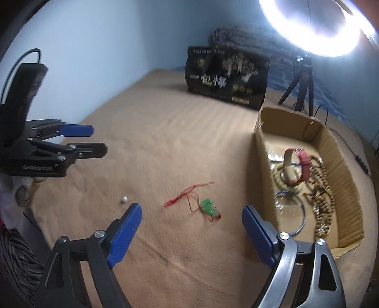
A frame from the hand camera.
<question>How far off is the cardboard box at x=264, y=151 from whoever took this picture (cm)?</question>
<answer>17.0 centimeters, roughly.</answer>
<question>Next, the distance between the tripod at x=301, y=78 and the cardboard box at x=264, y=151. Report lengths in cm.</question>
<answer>About 27.1 centimeters apart.</answer>
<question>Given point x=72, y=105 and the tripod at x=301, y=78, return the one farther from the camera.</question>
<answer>Point x=72, y=105, by depth.</answer>
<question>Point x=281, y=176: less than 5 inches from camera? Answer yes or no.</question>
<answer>No</answer>
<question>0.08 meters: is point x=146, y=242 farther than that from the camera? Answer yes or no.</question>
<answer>Yes</answer>
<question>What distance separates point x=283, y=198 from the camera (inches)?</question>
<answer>It's about 7.3 inches away.</answer>
